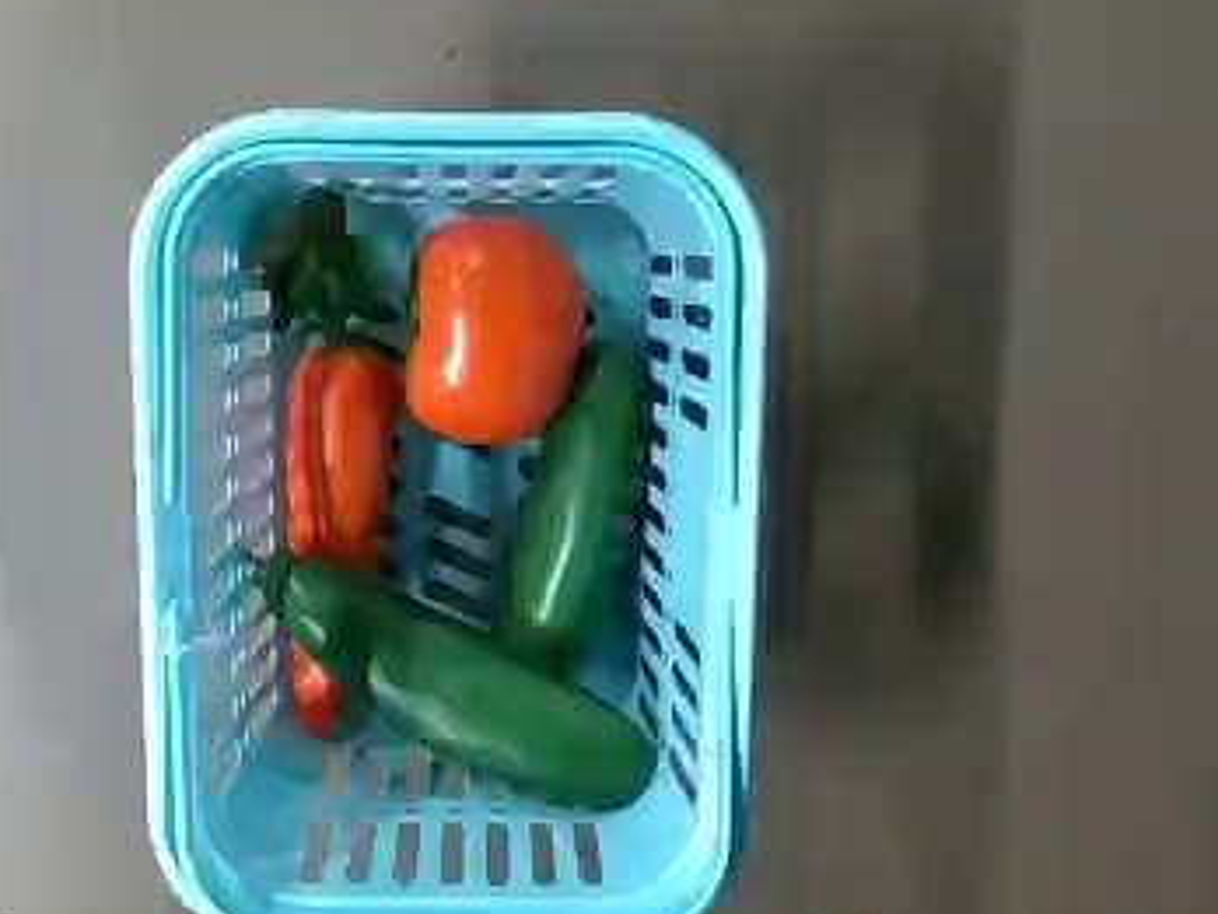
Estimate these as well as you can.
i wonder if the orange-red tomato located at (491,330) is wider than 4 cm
Yes.

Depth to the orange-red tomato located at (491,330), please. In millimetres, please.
Approximately 500 mm.

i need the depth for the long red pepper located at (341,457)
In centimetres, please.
Approximately 54.1 cm.

